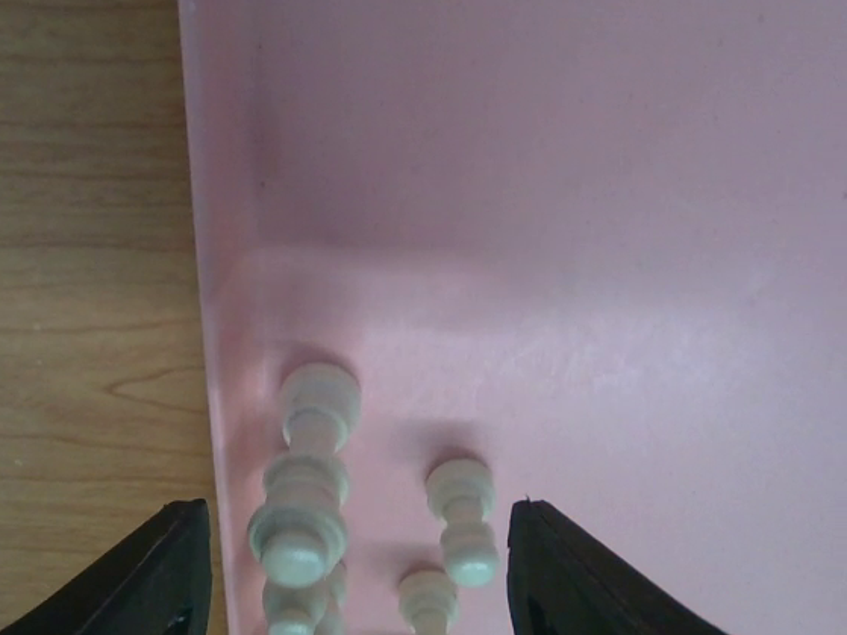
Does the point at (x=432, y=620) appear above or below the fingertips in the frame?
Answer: below
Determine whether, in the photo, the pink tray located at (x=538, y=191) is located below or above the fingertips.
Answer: above
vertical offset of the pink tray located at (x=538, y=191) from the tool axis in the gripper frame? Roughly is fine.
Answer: 5 centimetres up
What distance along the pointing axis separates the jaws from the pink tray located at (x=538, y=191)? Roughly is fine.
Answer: roughly 4 centimetres
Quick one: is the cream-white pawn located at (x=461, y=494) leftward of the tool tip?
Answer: no
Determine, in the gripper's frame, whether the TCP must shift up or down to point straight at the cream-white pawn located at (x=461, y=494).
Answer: down
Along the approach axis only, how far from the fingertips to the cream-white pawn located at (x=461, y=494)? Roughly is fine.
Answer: roughly 3 centimetres
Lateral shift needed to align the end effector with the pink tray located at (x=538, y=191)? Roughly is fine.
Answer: 3 centimetres right
